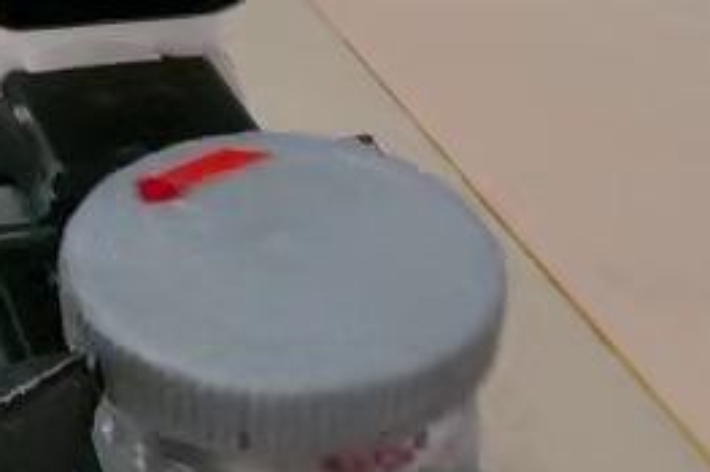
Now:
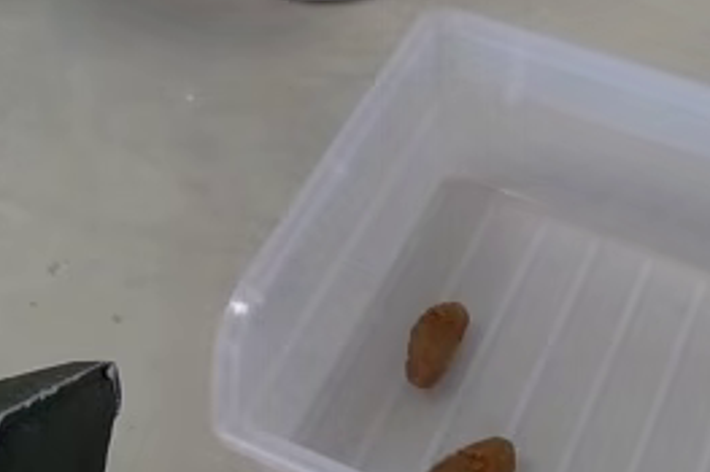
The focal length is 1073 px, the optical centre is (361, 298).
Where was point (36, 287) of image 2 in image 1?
out of view
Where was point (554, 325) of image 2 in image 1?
out of view
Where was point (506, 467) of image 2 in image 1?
out of view
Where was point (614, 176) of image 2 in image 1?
out of view
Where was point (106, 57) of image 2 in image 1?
out of view
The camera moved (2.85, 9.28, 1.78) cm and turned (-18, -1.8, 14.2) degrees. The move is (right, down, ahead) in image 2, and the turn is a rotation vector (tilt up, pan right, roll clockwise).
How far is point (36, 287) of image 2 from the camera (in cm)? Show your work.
Same point in image 1: out of view, so can't triangulate
Depth ≈ 24.6 cm
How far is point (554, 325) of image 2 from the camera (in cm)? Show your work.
Same point in image 1: out of view, so can't triangulate
Depth ≈ 23.7 cm
